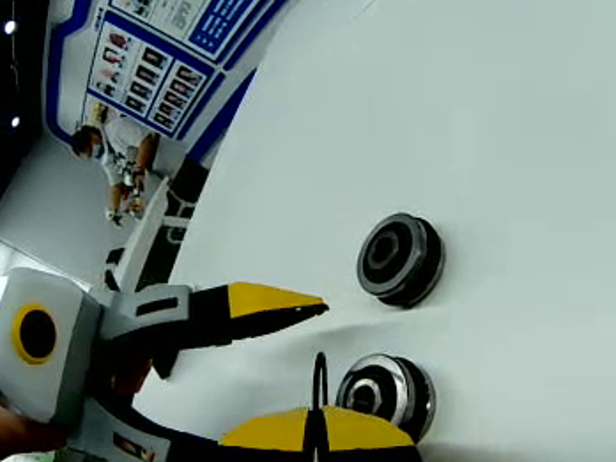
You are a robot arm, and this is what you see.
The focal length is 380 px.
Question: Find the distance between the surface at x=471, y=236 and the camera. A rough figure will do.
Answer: Roughly 16 cm.

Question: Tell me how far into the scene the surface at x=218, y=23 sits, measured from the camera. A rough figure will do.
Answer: It's 233 cm away.

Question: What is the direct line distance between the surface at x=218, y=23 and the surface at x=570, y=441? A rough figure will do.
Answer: Roughly 282 cm in a straight line.

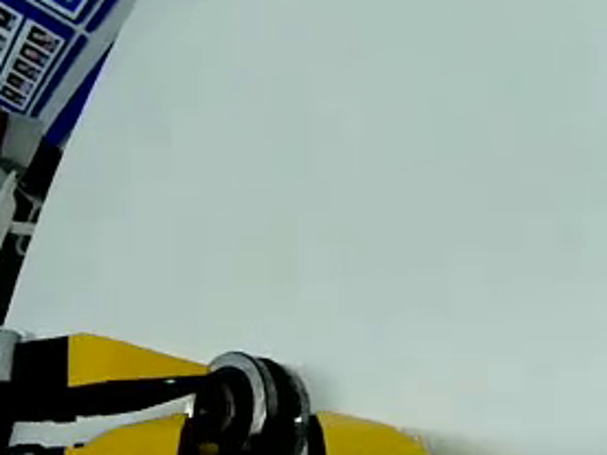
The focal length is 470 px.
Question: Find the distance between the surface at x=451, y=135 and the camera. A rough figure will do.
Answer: Roughly 15 cm.

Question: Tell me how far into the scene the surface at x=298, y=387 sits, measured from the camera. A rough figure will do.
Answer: It's 14 cm away.

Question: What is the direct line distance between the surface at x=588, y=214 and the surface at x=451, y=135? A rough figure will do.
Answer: Roughly 6 cm in a straight line.

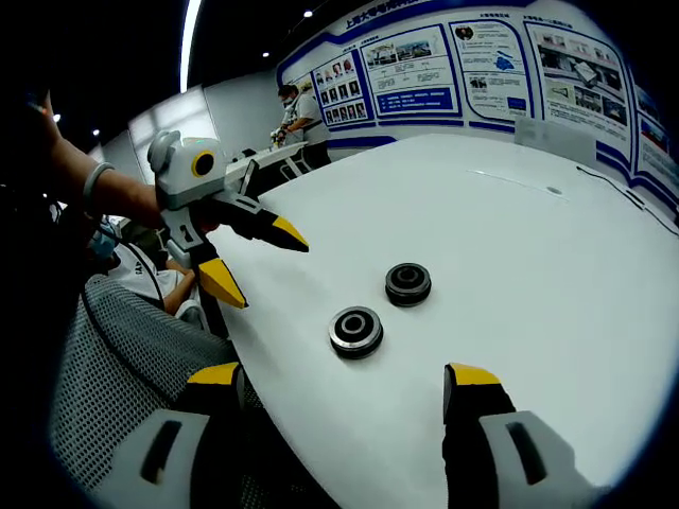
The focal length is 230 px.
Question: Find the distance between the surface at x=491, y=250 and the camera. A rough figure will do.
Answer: Roughly 23 cm.

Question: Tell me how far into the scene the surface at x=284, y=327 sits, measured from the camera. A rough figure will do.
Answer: It's 21 cm away.

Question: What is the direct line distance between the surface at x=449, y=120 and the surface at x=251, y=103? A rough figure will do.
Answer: Roughly 376 cm in a straight line.

